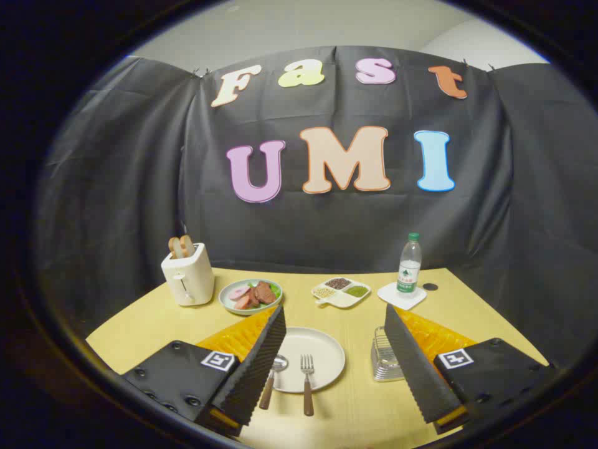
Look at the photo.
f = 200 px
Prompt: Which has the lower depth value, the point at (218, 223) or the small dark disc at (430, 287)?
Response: the small dark disc at (430, 287)

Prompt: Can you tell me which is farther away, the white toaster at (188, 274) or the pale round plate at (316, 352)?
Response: the white toaster

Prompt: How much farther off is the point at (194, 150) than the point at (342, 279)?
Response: about 20.7 centimeters

